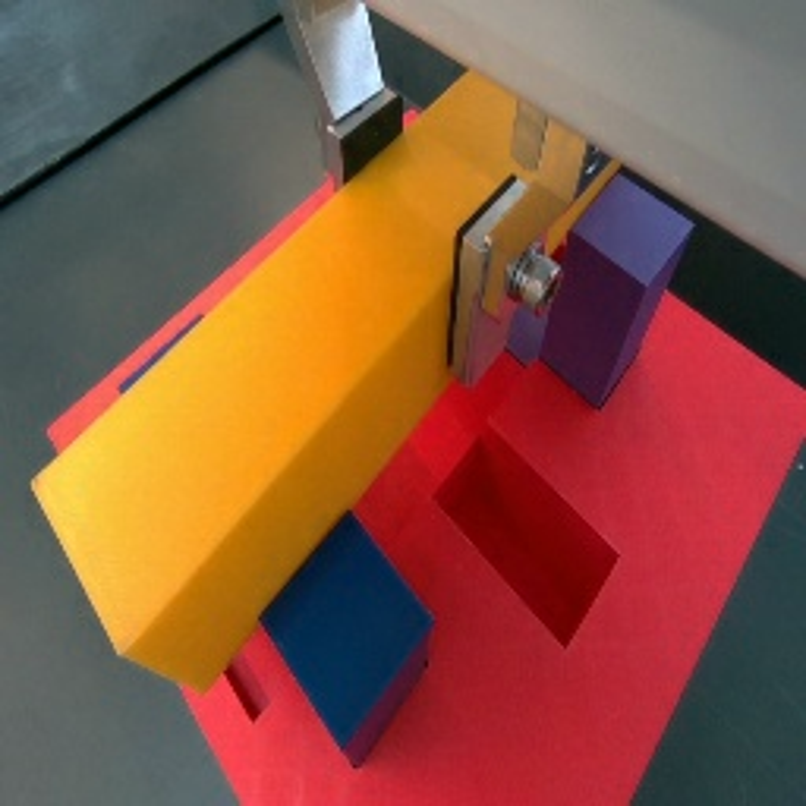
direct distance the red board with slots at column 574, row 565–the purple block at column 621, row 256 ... 3.8in
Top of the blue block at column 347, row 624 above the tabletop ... 4.3in
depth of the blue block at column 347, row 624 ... 4.6in
